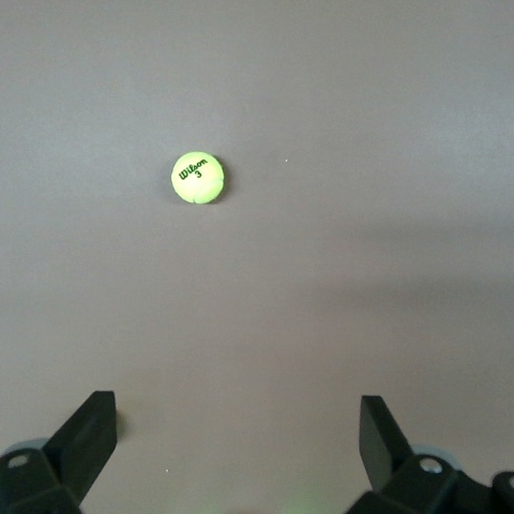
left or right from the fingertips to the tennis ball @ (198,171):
left
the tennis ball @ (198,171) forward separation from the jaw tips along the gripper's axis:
38.3cm
